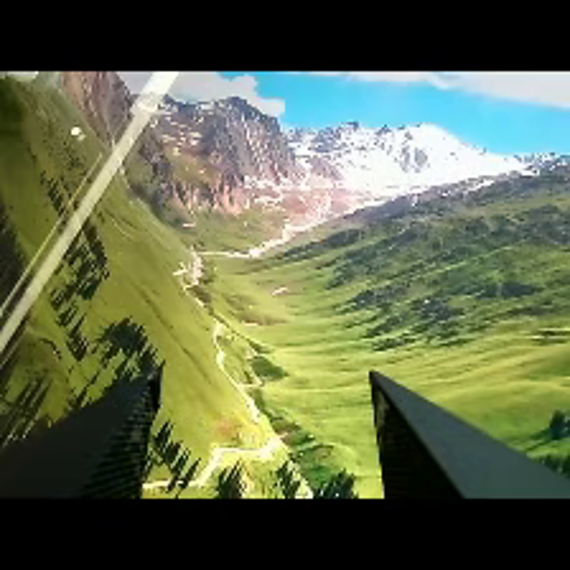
Is point <245, 263> more in the foreground than point <410, 347>? Answer yes or no.
no
What is the distance between the camera and point <306, 181> in inches? A rough figure will do.
28
How far away from the viewer does point <204, 334> sit in inches? A rough figure will do.
24
is point <352, 118> more distant from the lens than point <159, 357>
Answer yes or no.
yes
Checking: how far is point <410, 143> from my camera right now in inches? A rough figure will do.
27
How far is point <410, 143> away from point <159, 357> in inches? A rough figure will do.
15
how far between point <410, 347> and point <306, 181>
(Unit: inches) A rough figure will do.
10
